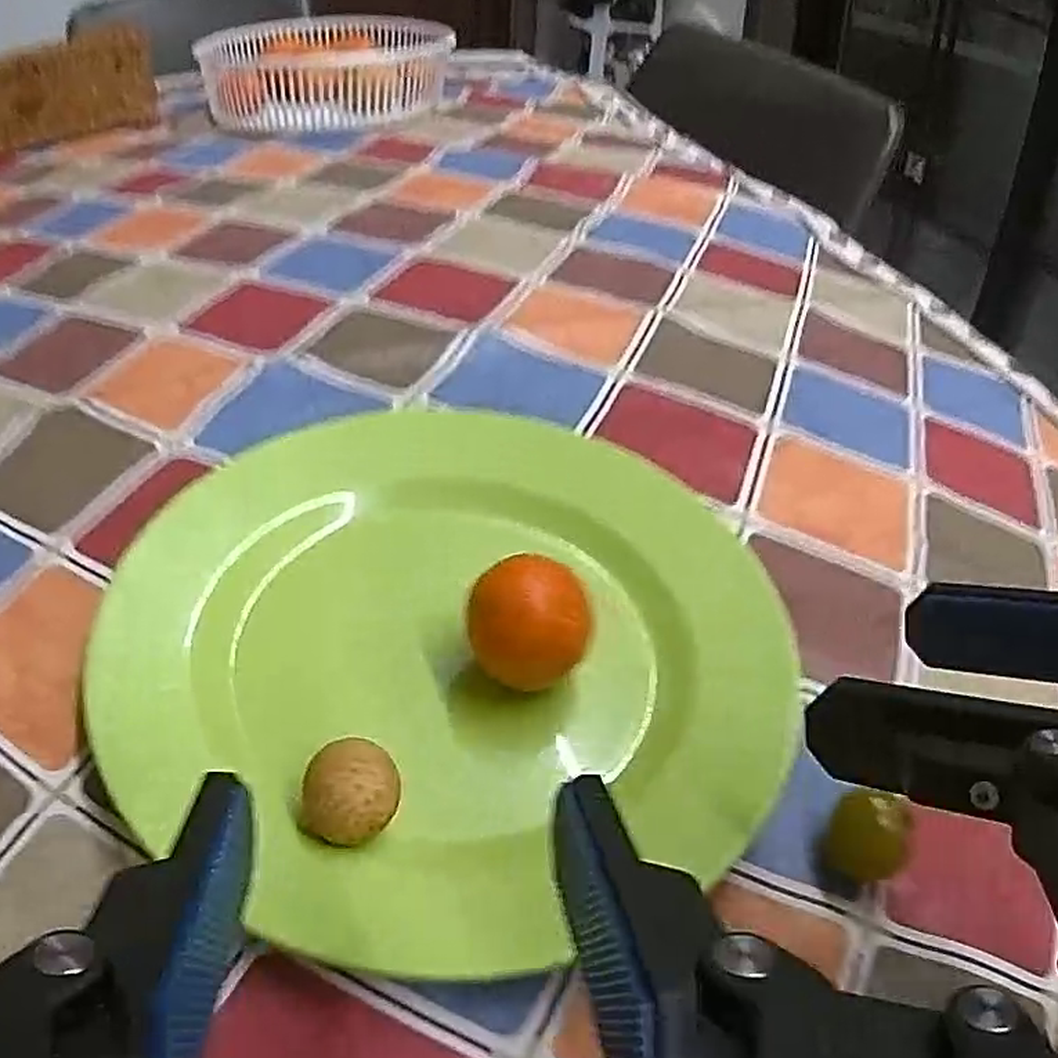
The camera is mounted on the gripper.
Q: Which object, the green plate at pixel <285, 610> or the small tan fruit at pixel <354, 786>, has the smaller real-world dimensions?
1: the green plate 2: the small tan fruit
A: 2
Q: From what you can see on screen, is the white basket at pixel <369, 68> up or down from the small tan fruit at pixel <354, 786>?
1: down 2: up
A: 2
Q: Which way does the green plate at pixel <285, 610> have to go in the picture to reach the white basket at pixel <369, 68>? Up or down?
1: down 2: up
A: 2
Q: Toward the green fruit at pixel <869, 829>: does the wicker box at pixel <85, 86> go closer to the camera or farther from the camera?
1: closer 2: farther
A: 1
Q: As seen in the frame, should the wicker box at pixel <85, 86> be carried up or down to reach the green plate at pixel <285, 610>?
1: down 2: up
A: 1
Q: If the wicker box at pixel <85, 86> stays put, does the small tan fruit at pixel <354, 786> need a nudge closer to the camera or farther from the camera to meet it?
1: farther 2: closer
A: 1
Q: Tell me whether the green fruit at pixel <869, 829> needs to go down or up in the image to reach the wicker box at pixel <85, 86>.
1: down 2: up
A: 2
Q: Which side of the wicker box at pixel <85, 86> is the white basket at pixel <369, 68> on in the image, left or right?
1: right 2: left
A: 1
